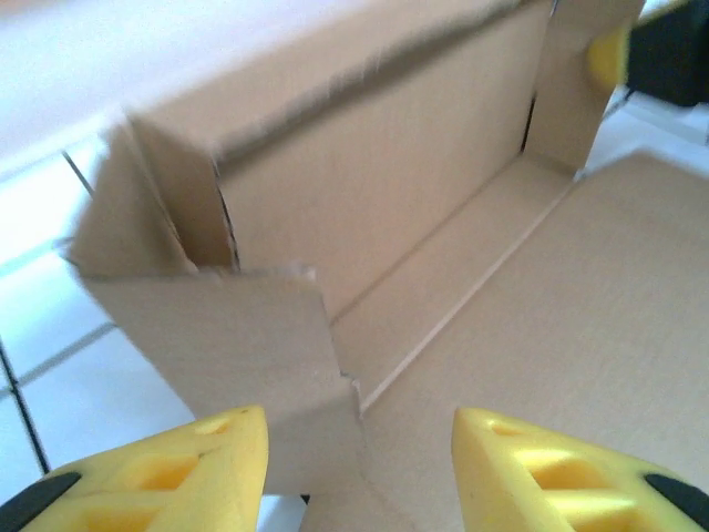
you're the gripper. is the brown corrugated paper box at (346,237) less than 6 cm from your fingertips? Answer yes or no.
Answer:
no
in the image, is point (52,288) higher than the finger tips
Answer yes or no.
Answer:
yes
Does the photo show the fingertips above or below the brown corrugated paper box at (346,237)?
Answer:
below
